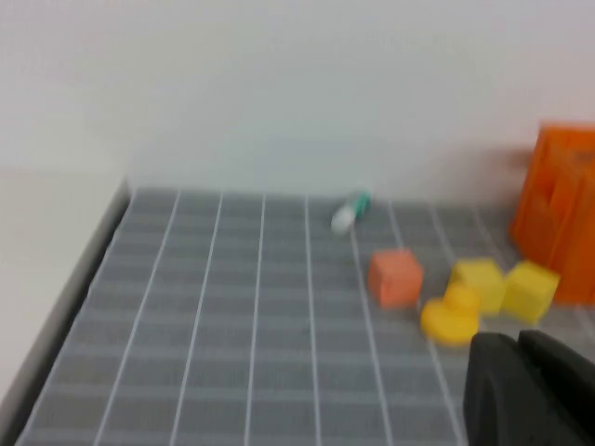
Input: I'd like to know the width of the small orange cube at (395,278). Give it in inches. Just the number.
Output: 2.0
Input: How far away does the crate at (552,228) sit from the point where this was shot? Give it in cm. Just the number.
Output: 52.0
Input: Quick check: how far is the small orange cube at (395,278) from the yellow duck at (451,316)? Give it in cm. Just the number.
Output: 5.6
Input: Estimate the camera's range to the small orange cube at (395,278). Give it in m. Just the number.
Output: 0.491
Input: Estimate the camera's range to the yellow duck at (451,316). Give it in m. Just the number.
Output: 0.467
